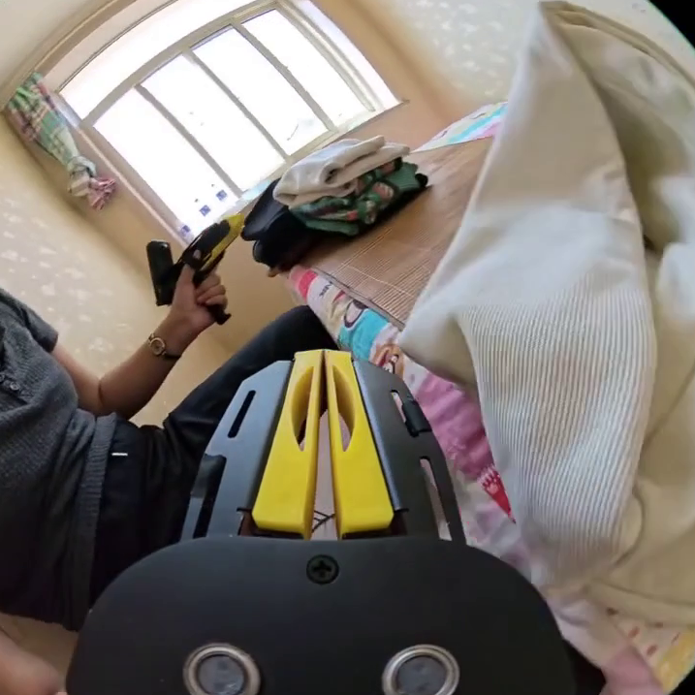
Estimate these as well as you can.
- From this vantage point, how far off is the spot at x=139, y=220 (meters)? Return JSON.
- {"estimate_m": 1.34}
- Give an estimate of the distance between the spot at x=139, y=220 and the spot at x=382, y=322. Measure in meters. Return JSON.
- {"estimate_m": 1.87}
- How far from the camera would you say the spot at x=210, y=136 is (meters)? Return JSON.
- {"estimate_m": 1.39}
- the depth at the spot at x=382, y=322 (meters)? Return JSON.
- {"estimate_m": 0.39}
